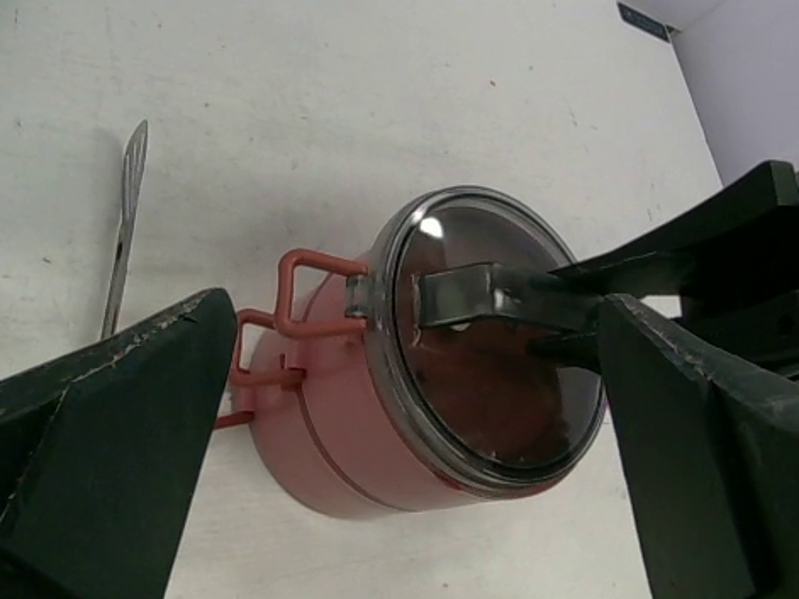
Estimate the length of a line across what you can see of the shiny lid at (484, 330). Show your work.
Actual size ≈ 13.7 cm
Edges: (453, 191), (520, 485)
Apparent size = √((520 − 453)² + (485 − 191)²) = 302 px
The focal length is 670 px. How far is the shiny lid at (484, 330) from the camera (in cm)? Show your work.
Distance from the camera = focal length × actual size / apparent size = 670 × 13.7 / 302 = 30.4 cm
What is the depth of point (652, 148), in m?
0.780
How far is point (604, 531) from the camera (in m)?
0.505
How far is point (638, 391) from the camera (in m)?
0.119
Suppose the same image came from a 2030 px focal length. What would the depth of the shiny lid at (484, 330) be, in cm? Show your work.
Distance from the camera = focal length × actual size / apparent size = 2030 × 13.7 / 302 = 92.1 cm
